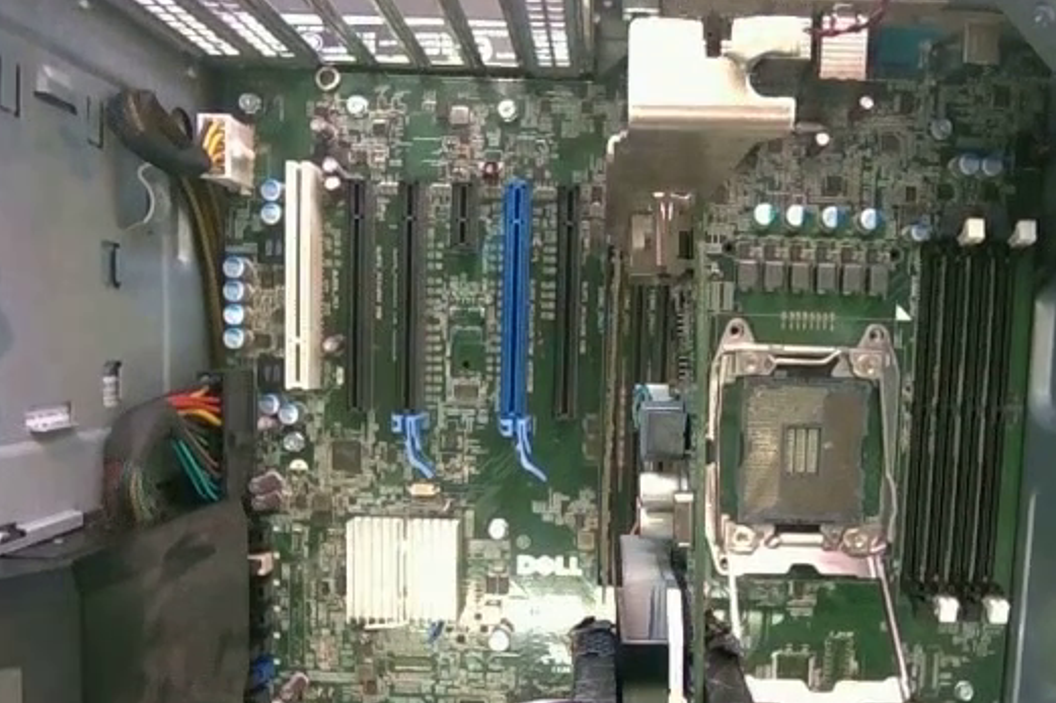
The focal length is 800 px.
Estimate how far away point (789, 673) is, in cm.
33.1
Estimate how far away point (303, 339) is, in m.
0.303
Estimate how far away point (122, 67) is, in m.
0.257
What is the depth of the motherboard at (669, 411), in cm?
31.9
